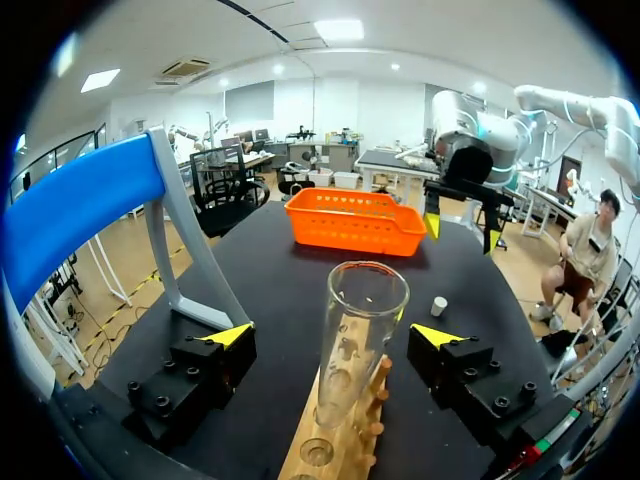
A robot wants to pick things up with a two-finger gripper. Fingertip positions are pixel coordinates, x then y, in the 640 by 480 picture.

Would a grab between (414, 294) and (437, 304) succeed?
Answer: No

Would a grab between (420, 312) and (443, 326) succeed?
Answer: No

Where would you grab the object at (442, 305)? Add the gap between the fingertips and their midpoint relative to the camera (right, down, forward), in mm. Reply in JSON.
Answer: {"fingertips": [[424, 305], [447, 316]], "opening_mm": 43, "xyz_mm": [169, 97, 296]}

